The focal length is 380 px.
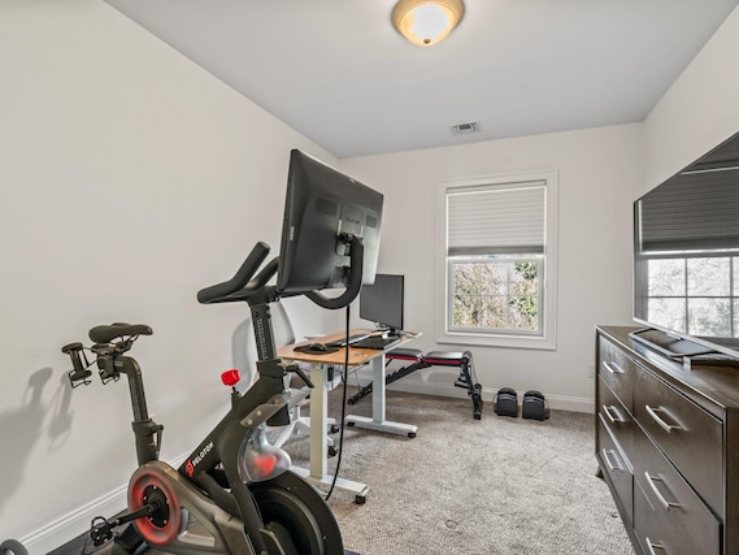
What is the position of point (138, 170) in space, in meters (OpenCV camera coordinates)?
(-1.26, -0.58, 2.06)

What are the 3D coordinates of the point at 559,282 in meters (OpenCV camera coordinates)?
(1.78, 0.05, 3.54)

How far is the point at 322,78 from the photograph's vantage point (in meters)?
2.60

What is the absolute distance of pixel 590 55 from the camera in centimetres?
229

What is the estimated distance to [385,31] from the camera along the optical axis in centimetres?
208

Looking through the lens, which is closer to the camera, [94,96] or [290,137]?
[94,96]

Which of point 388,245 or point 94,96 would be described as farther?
point 388,245

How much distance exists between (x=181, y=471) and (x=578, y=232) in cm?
353

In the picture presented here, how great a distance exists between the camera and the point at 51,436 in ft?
5.51

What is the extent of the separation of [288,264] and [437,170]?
3297 mm

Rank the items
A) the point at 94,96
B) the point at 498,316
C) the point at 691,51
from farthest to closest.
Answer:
the point at 498,316 > the point at 691,51 > the point at 94,96

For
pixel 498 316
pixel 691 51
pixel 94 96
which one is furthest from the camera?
pixel 498 316

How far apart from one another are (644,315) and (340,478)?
6.28 ft

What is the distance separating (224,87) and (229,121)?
222 mm

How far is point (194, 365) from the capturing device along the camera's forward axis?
2.43 meters

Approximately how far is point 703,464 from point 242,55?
2.83m

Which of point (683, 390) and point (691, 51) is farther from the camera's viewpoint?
point (691, 51)

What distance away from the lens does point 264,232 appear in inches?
122

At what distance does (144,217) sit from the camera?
2.10 m

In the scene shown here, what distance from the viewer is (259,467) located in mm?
1253

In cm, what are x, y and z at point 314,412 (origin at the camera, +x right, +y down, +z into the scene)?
(-32, 78, 219)

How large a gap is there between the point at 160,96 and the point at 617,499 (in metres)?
3.29

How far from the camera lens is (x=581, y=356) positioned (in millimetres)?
3461
